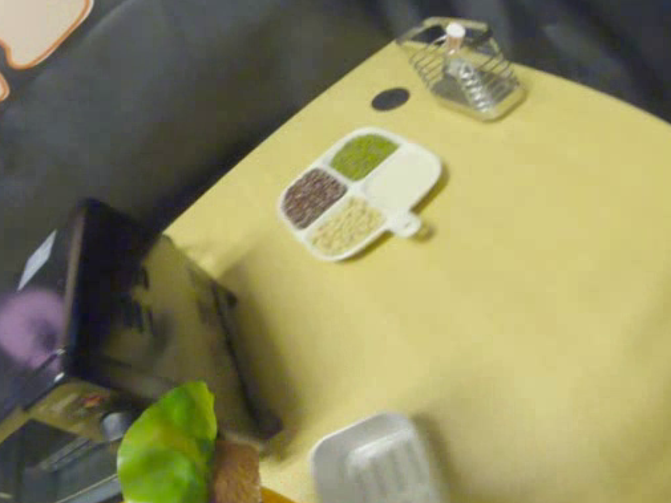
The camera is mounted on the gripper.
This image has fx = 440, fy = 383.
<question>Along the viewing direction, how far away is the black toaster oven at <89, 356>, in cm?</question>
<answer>Approx. 19.9 cm.</answer>
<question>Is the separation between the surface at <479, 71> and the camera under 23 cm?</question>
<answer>No.</answer>
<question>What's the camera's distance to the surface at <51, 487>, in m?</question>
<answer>Approx. 0.341 m.</answer>
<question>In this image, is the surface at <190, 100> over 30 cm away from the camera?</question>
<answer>Yes.</answer>
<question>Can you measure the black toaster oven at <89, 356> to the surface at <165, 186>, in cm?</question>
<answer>Approx. 48.4 cm.</answer>
